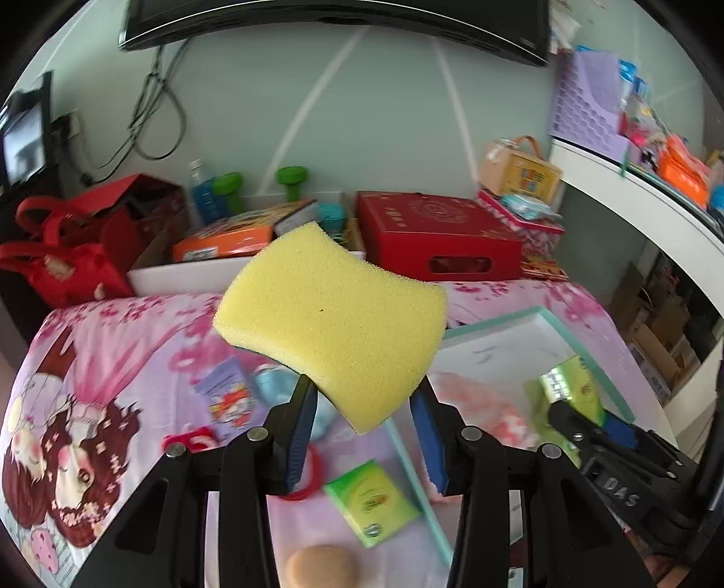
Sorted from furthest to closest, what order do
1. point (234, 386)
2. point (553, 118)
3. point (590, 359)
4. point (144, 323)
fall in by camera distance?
point (553, 118) → point (144, 323) → point (590, 359) → point (234, 386)

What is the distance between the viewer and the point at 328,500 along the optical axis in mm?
192

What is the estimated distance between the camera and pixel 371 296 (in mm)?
121

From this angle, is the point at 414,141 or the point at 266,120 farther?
the point at 414,141

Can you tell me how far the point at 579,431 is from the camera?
11.6 cm

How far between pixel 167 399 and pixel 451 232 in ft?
1.713

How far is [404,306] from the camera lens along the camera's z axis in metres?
0.121

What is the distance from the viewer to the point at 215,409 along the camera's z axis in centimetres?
22.8

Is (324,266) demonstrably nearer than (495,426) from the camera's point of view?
Yes

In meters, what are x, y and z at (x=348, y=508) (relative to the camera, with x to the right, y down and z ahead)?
(-0.009, 0.148, 0.171)

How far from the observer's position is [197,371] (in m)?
0.271

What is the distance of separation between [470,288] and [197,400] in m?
0.419

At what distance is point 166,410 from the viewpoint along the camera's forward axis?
228 millimetres

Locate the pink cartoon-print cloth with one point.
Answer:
[113, 344]

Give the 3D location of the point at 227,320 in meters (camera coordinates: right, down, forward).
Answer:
(-0.058, 0.004, 0.112)

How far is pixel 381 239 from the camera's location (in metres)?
0.466

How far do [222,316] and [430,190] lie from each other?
0.697 metres

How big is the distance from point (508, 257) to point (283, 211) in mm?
461
